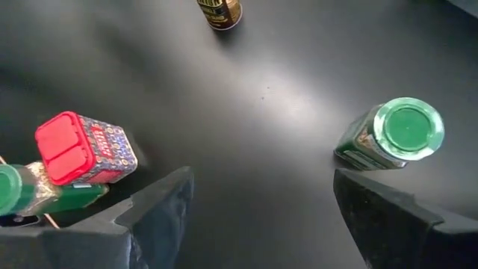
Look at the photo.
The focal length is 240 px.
Operator: What's the red box's width?
Robot: 3.6 in
Operator: So which is further, the green-lidded spice jar at (396, 135) or the red box?
Robot: The red box
